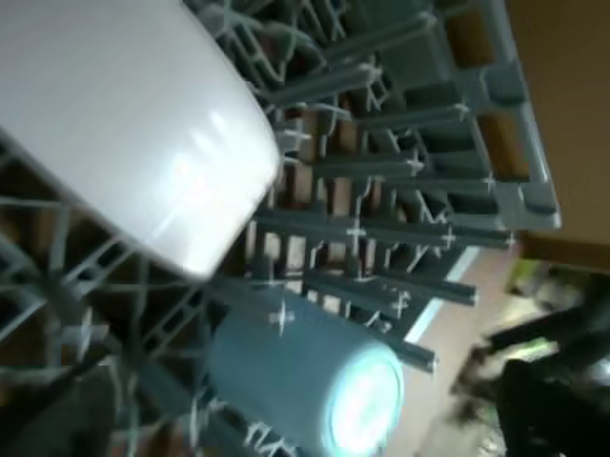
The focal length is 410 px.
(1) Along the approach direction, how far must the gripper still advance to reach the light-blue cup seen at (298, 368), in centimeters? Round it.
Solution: Close to 7 centimeters.
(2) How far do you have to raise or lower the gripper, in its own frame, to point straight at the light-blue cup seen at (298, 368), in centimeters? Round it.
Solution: Go 6 centimeters down.
